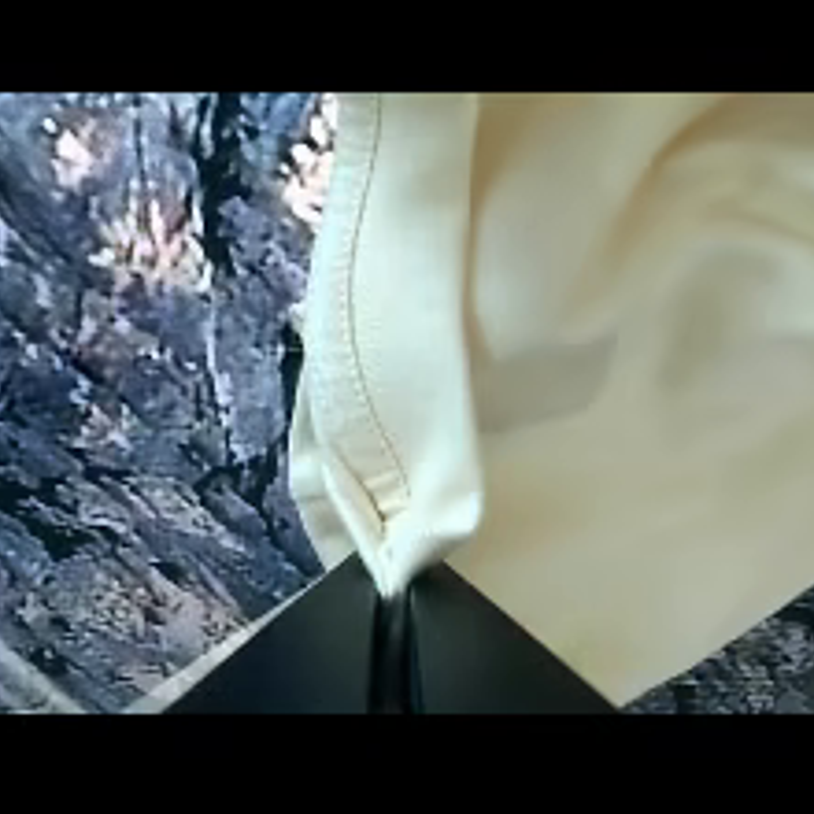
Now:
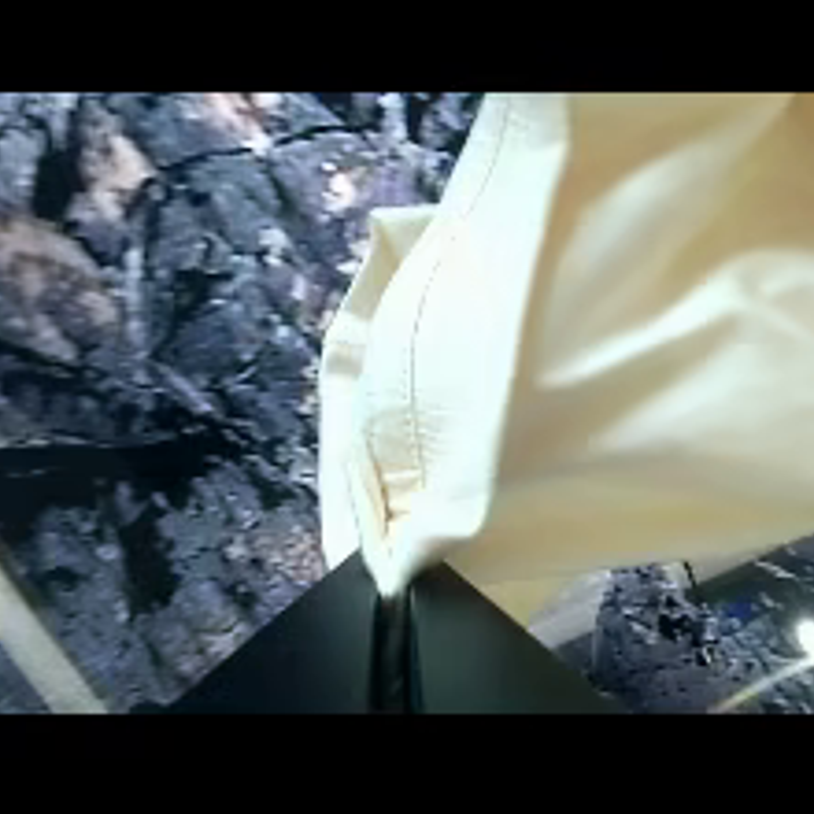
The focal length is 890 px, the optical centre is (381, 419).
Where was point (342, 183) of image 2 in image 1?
[72, 145]
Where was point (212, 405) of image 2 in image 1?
out of view
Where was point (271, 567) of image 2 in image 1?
[79, 625]
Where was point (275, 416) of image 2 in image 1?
[44, 455]
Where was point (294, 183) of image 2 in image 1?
[7, 151]
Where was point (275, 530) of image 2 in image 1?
[75, 583]
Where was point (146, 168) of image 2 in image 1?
out of view
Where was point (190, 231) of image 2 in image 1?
out of view
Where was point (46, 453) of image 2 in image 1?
out of view
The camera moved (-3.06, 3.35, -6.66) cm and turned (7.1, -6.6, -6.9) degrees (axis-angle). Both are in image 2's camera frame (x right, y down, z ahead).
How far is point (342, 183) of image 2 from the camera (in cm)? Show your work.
Match in image 1: (72, 145)
Lens distortion: small
With the camera's turn undone = (72, 145) rotated by (-7.1, 6.6, 6.9) degrees = (217, 241)
Shift in x = 217 - 342 = -125 px
Pixels from centre = 217 - 381 = -164 px
Depth = (focal length * move right - pixels from centre * move ahead) / shift = (890 * (-3.06) - (-164) * (-6.66)) / (-125) = (-2723.4 - 1092.24) / (-125) = -3815.64 / (-125) = 30.5 cm
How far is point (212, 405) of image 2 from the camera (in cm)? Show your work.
Match in image 1: out of view, so can't triangulate
Depth by eye ≈ 34.0 cm
